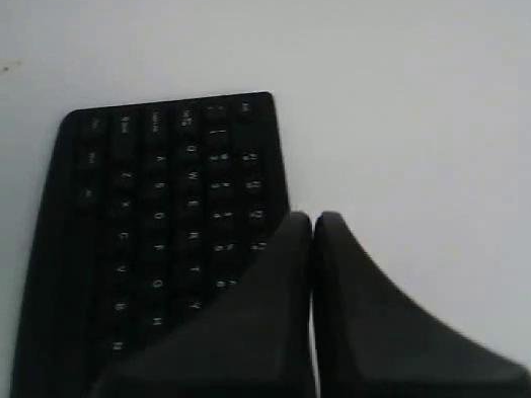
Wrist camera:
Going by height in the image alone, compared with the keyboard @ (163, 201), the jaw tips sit lower.
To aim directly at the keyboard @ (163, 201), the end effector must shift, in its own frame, down.
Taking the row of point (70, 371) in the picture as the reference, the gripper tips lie above it.
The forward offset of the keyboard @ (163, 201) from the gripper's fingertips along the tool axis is 0.160 metres.
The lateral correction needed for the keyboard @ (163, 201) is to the left.
